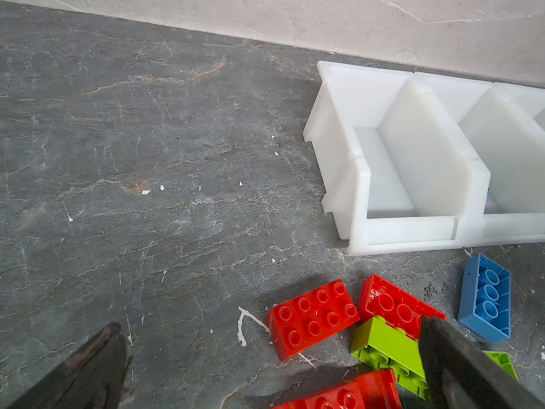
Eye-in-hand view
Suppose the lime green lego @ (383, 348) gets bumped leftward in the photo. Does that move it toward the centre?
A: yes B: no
A: yes
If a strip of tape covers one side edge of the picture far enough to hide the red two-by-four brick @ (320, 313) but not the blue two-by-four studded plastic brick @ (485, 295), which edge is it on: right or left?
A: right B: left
B: left
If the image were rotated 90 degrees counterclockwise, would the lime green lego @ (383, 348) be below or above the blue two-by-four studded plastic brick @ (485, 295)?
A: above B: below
B: below
